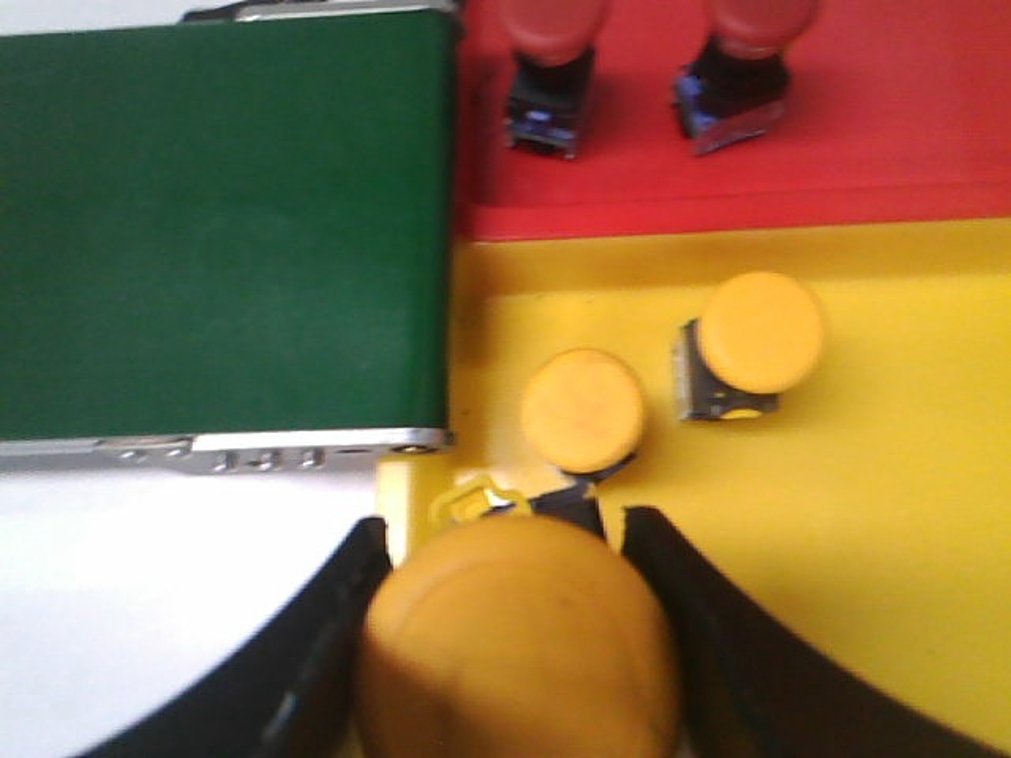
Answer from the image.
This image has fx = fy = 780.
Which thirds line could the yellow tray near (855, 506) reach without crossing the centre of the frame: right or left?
Right
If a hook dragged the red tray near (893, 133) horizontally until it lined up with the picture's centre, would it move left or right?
Left
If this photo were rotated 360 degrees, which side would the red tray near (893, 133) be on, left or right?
Right
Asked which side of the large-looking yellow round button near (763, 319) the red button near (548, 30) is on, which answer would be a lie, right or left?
Right
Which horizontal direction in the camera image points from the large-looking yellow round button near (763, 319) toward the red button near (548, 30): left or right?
Left
